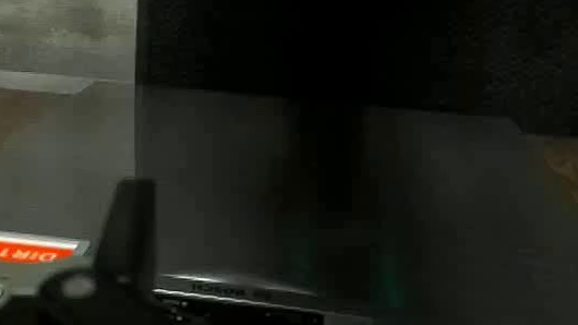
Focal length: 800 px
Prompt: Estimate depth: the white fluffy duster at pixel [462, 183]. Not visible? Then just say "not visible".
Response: not visible

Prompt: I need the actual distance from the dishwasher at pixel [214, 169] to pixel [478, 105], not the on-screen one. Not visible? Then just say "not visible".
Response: Around 0.515 m

